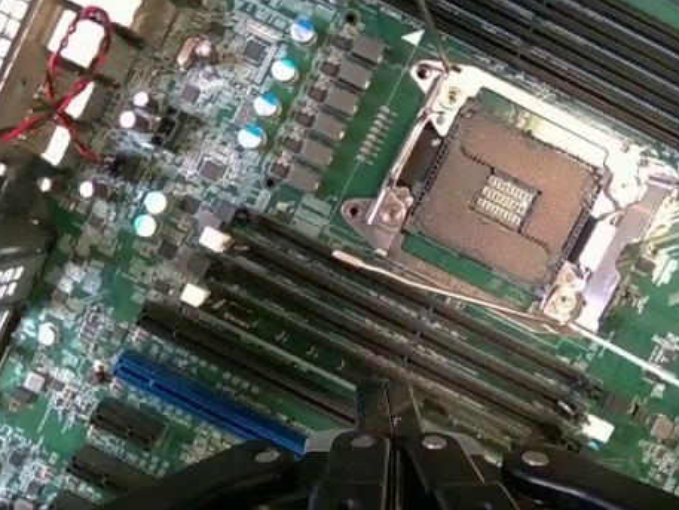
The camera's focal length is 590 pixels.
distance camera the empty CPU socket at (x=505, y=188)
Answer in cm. 21.2 cm
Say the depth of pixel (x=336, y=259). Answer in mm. 212 mm
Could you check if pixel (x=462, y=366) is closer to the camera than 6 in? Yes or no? no
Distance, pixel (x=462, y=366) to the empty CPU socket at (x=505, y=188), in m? 0.067 m
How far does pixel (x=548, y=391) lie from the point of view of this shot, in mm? 213 mm
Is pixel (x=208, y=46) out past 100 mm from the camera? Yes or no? yes
